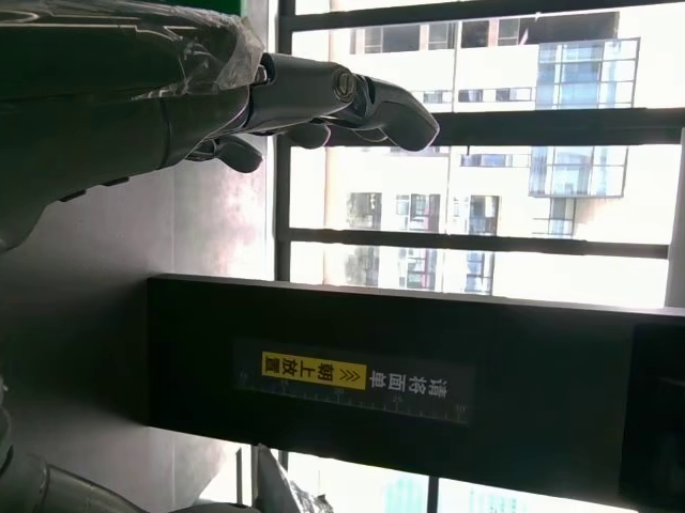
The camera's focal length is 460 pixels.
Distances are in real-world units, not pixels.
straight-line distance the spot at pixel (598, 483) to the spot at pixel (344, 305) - 0.222 m
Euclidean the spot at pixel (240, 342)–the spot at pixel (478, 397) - 0.198 m
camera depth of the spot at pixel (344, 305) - 0.373 m
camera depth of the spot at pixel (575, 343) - 0.338 m
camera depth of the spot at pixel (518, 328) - 0.345 m
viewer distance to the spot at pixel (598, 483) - 0.340 m
